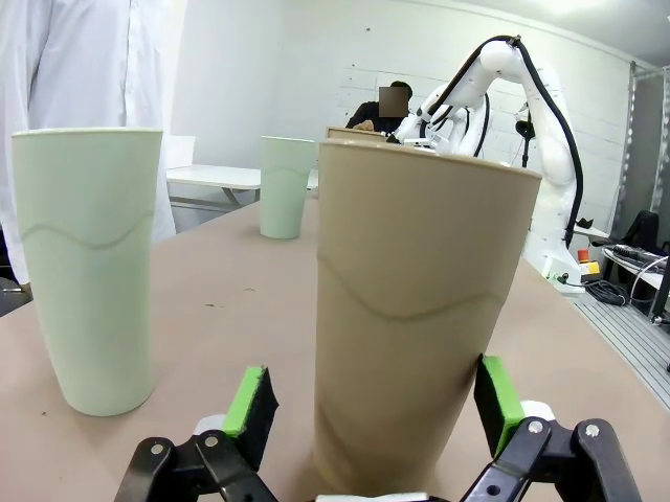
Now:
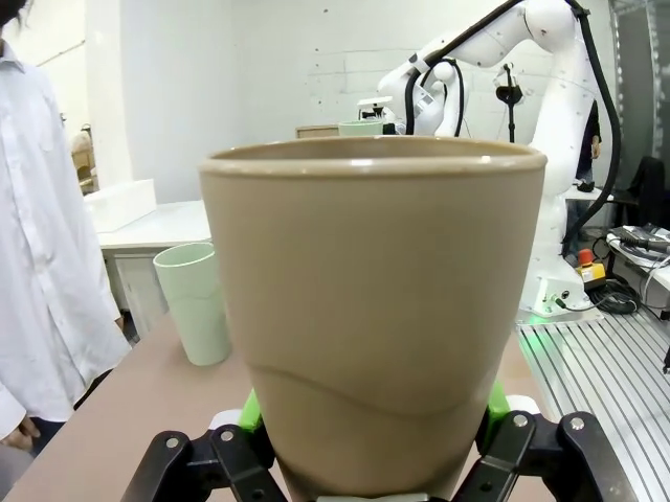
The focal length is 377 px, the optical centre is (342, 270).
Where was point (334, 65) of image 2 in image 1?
[366, 81]
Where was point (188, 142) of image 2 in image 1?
[223, 121]
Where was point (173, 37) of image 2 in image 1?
[230, 20]
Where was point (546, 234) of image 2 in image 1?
[554, 219]
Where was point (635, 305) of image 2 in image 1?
[624, 300]
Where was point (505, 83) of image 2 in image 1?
[525, 118]
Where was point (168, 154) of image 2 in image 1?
[203, 125]
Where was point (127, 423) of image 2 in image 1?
[207, 257]
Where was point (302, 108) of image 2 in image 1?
[328, 116]
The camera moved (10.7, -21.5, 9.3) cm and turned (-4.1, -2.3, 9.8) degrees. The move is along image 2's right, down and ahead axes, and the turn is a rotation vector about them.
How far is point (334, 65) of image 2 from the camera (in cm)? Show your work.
Same point in image 1: (366, 81)
Lens distortion: too large to triangulate
Depth by eye: about 310.3 cm
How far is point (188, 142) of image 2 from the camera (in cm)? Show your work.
Same point in image 1: (223, 121)
Lens distortion: too large to triangulate
Depth by eye: about 230.3 cm
